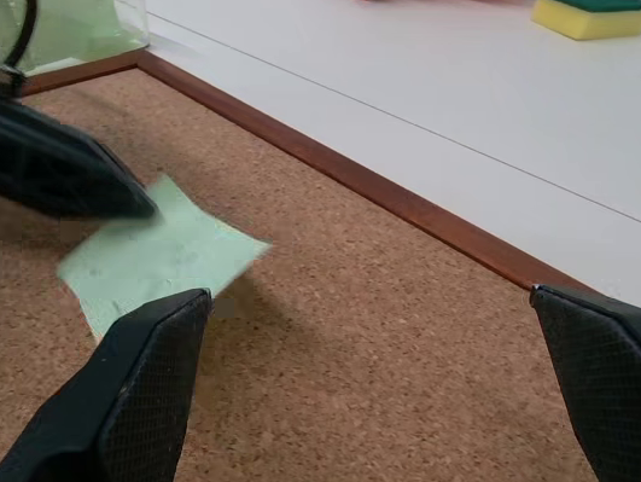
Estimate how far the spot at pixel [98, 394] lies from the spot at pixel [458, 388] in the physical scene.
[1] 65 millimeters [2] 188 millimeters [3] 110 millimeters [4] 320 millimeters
[3] 110 millimeters
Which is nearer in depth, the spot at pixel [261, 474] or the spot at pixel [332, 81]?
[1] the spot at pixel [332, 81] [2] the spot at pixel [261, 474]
[2] the spot at pixel [261, 474]
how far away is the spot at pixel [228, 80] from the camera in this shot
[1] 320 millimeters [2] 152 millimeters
[1] 320 millimeters
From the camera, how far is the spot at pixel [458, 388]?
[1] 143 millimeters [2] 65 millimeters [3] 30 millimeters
[1] 143 millimeters
